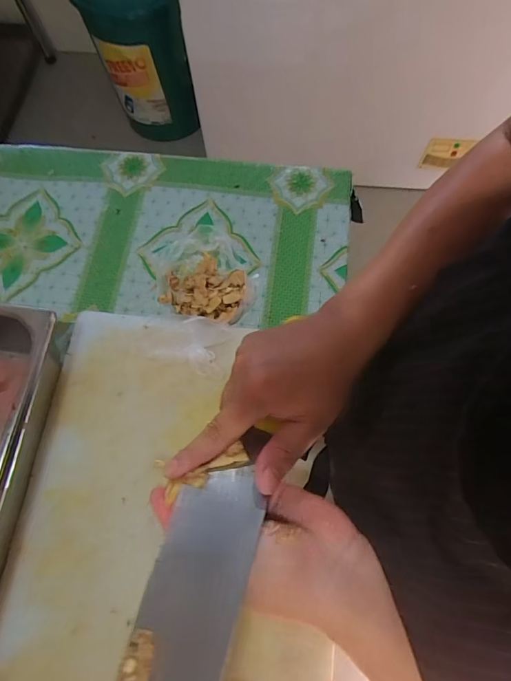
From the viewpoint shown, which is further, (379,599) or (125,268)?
(125,268)

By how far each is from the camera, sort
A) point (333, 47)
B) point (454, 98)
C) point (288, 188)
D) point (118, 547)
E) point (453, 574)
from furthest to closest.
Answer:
point (454, 98) > point (333, 47) > point (288, 188) > point (118, 547) > point (453, 574)

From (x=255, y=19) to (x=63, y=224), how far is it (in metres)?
0.877

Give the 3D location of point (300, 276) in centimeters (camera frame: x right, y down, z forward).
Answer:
(7.0, -9.9, 60.9)

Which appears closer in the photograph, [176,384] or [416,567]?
[416,567]

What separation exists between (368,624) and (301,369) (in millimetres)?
148

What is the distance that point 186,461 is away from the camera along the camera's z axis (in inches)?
10.28

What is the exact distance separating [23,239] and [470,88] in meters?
1.633

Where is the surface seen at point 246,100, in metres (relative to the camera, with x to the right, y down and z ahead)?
(-0.032, -0.904, 1.471)

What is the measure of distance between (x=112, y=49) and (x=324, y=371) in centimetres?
159.0

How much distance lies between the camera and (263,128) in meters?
1.622

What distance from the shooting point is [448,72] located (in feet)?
4.495

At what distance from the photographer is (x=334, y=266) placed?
60.8 centimetres

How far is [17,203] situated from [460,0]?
1.316 metres

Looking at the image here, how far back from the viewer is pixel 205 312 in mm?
561

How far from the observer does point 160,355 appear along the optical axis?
0.523 m

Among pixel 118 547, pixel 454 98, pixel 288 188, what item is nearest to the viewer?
pixel 118 547

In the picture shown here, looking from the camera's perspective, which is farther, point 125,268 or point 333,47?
point 333,47

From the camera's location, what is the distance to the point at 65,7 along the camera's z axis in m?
1.727

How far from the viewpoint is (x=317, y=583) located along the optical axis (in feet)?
0.719

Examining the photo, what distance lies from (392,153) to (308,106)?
0.411m

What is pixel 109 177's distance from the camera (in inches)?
26.74

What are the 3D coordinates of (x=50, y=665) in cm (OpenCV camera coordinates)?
(-22.9, 36.4, 43.7)
